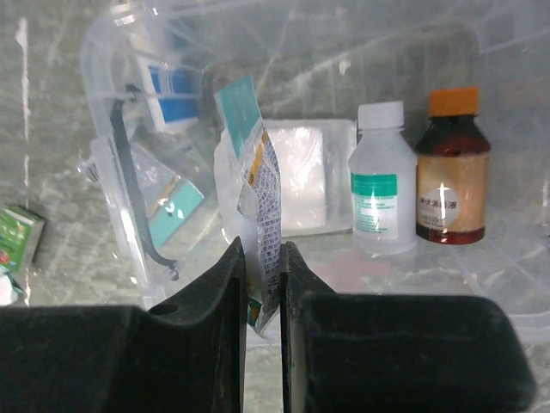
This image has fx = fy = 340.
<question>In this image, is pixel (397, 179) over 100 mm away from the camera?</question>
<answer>Yes.</answer>
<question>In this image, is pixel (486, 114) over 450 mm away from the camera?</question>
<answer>No.</answer>
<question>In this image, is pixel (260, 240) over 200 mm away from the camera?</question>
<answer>No.</answer>
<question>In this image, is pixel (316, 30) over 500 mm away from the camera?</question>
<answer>No.</answer>
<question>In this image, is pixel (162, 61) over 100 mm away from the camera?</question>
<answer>Yes.</answer>
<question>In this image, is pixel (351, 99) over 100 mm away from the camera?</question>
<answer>Yes.</answer>
